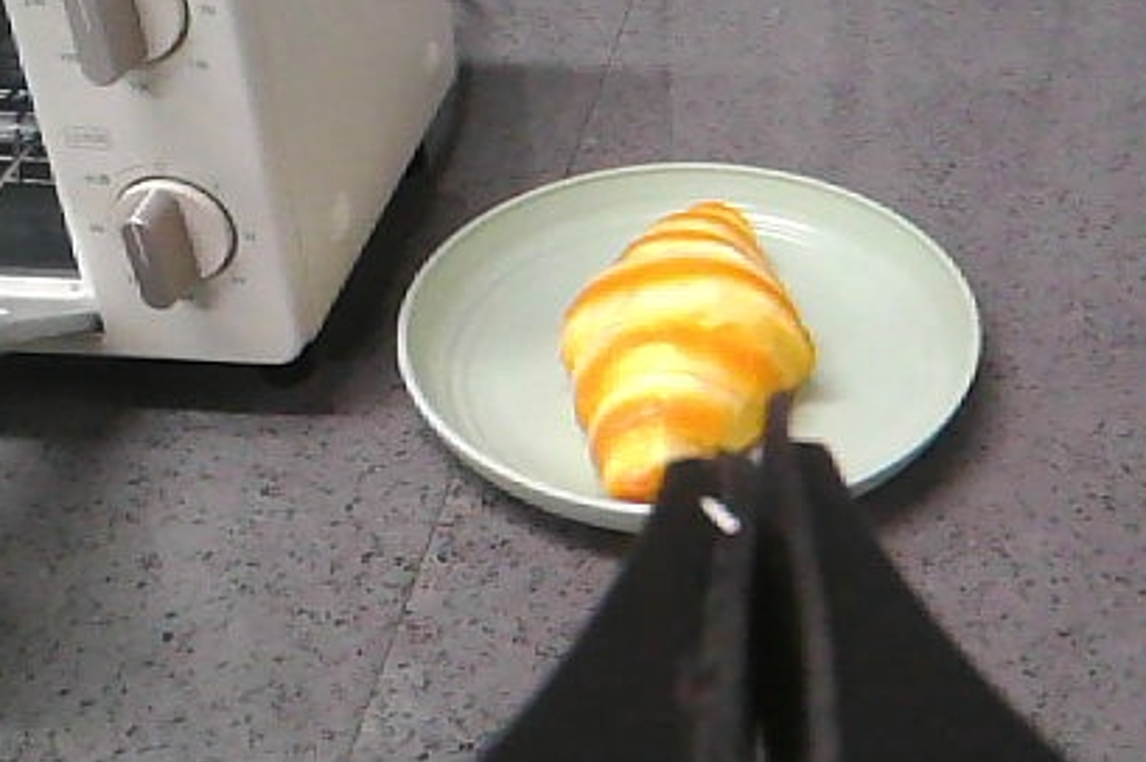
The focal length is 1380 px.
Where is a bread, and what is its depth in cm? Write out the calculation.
Position in the image: (685, 343)
Edge pixels: (575, 403), (786, 286)
Apparent span = √((786 - 575)² + (403 - 286)²) = 241 px
True span ≈ 7.7 cm
Depth = focal length · true span / apparent span = 1380 · 7.7 / 241 = 44.1 cm
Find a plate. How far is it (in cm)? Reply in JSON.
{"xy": [889, 315], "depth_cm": 49.9}
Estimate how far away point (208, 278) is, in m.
0.424
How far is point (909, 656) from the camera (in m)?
0.081
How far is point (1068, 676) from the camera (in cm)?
37.7
